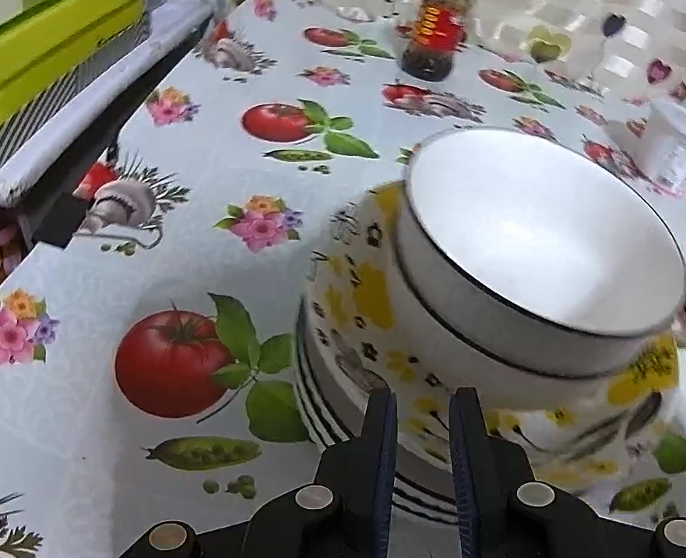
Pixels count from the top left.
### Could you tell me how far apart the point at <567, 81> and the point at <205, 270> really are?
0.661 m

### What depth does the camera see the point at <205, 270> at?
0.292 m

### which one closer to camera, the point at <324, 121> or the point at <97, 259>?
the point at <97, 259>

